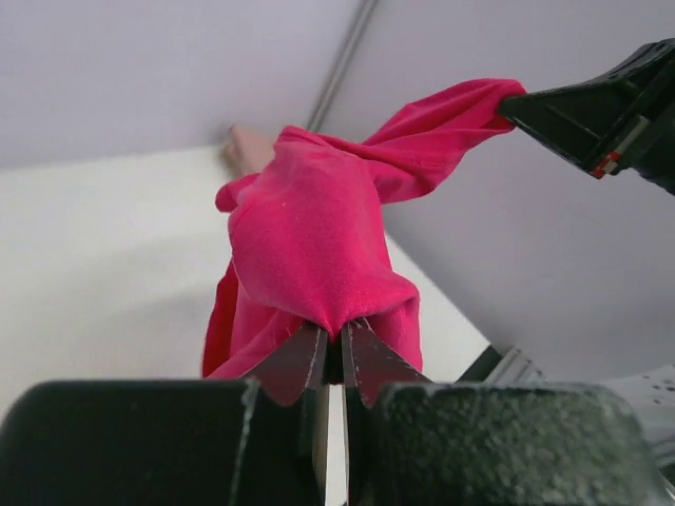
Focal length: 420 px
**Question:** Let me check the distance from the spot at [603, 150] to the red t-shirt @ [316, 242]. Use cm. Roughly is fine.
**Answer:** 26

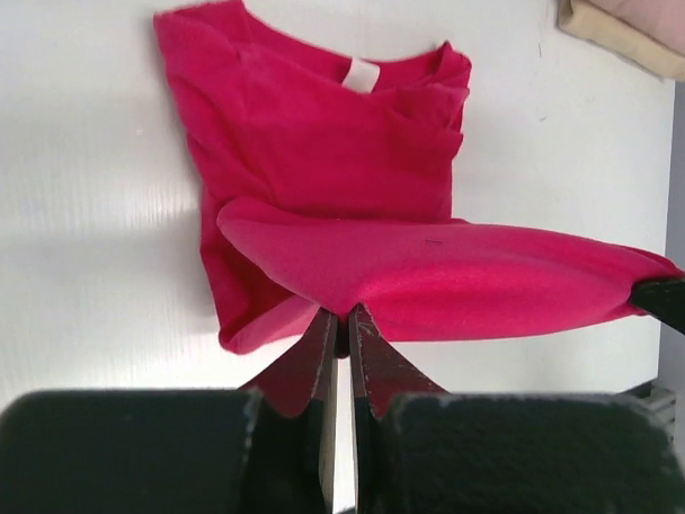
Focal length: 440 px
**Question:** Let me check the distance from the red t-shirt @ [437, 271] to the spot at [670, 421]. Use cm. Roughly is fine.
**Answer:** 72

